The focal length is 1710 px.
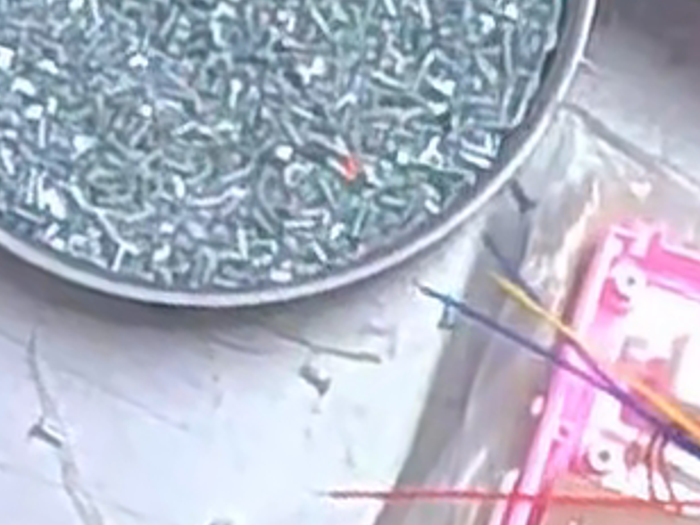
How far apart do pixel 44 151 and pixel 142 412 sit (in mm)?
52

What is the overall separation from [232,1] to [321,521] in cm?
9.8

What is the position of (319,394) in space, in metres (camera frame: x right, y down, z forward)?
(-0.006, 0.024, 0.319)

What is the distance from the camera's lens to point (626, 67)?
0.330 meters

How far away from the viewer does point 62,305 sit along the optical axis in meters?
0.320

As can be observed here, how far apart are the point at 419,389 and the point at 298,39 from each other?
0.069 m

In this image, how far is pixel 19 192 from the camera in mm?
304

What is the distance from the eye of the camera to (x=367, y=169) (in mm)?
312

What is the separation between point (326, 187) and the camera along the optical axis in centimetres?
31.1

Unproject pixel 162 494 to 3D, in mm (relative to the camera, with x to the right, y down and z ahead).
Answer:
(-34, 42, 314)

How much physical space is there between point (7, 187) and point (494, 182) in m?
0.087

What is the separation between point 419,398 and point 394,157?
4.5 centimetres

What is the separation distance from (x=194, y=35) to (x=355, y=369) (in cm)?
6.9

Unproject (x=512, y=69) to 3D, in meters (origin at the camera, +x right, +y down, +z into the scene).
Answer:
(0.030, -0.036, 0.315)

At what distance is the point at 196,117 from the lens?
31.5 cm

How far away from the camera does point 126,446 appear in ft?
1.036

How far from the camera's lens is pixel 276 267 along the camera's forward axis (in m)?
0.307

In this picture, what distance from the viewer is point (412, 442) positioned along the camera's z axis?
317 millimetres
